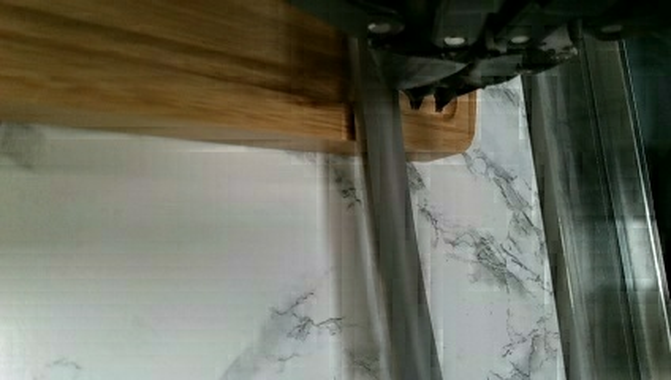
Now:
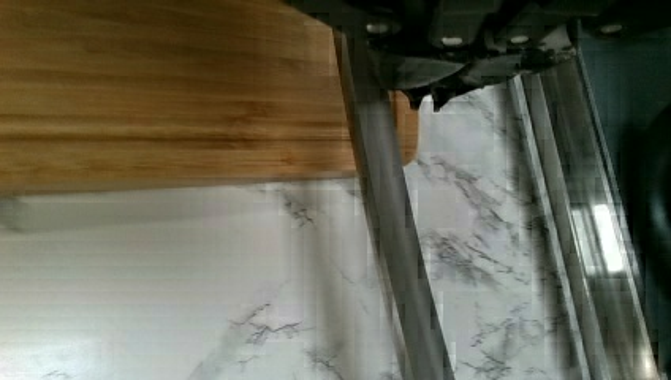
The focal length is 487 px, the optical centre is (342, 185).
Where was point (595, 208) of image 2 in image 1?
[629, 221]
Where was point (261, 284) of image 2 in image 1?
[307, 268]
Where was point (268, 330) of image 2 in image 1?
[310, 323]
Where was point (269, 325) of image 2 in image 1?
[312, 317]
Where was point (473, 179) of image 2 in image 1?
[510, 179]
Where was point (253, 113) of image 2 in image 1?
[322, 66]
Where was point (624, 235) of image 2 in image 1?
[657, 248]
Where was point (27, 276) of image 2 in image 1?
[39, 230]
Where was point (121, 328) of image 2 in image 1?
[149, 308]
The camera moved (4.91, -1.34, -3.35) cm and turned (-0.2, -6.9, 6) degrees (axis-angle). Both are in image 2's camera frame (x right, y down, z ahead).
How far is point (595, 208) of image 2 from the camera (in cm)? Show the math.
Match in image 1: (629, 221)
Lens distortion: small
With the camera's turn undone = (629, 221) rotated by (0.2, 6.9, -6) degrees = (717, 186)
Shift in x = 717 − 595 = 122 px
Pixels from centre = 717 − 342 = 375 px
Depth = (focal length × move right − pixels from centre × move ahead) / shift = (487 × 4.91 − 375 × (-3.35)) / 122 = (2391.17 − (-1256.25)) / 122 = 3647.42 / 122 = 29.9 cm
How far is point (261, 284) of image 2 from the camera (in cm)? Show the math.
Match in image 1: (307, 268)
Lens distortion: small
With the camera's turn undone = (307, 268) rotated by (0.2, 6.9, -6) degrees = (374, 266)
Shift in x = 374 − 261 = 113 px
Pixels from centre = 374 − 342 = 32 px
Depth = (focal length × move right − pixels from centre × move ahead) / shift = (487 × 4.91 − 32 × (-3.35)) / 113 = (2391.17 − (-107.2)) / 113 = 2498.37 / 113 = 22.1 cm
